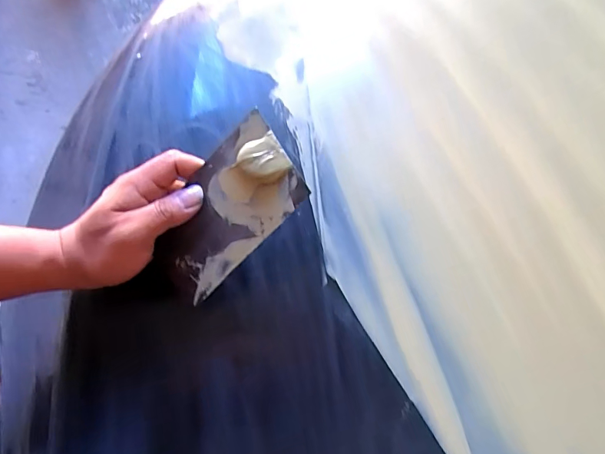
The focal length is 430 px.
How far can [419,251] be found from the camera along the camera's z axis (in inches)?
14.73

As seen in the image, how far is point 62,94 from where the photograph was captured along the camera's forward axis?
154.3 centimetres

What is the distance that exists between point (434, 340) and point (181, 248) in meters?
0.22

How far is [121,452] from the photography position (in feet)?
1.13

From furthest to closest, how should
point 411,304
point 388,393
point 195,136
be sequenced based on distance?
point 195,136, point 411,304, point 388,393

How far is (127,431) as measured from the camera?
0.35 metres

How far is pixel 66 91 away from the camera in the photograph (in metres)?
1.56

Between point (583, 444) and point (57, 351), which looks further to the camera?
point (57, 351)

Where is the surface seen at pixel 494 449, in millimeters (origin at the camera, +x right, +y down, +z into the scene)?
(142, 165, 318)

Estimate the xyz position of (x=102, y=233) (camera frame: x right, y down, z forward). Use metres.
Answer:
(-0.138, 0.005, 0.297)

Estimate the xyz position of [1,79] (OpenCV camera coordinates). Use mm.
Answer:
(-1084, -530, 1547)

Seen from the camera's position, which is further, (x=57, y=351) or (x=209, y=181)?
(x=57, y=351)

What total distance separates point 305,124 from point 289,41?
100 millimetres

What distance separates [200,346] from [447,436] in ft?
0.68

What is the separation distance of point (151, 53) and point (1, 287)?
306mm

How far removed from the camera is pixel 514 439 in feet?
1.07

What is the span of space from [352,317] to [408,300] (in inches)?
2.01

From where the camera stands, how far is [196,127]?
1.411 ft

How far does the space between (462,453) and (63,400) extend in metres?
0.33

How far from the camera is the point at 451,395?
33.1 cm

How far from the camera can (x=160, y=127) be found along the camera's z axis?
41.7 cm

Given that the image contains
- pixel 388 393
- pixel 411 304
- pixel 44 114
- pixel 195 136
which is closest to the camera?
pixel 388 393
